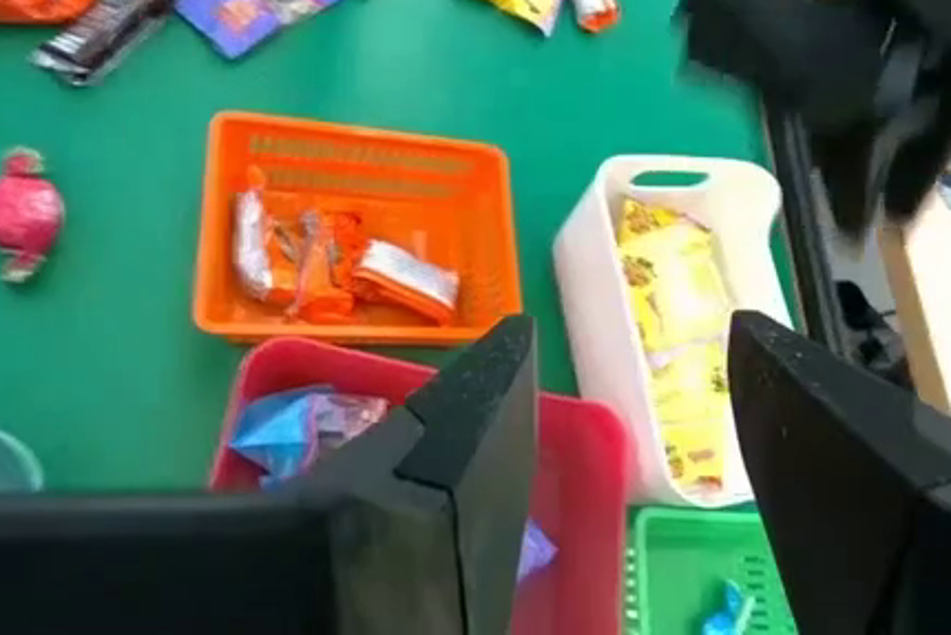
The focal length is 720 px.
(1) which is farther from the gripper fingertips, the orange bin at 423,184 or the white bin at 728,202?
Solution: the white bin
(2) To put the pink sweet at 21,213 where the white bin at 728,202 is, should it go right or left in the photo?
Solution: right
(3) Does the pink sweet at 21,213 have to move farther from or closer to the camera to get to the white bin at 728,202?
Solution: farther
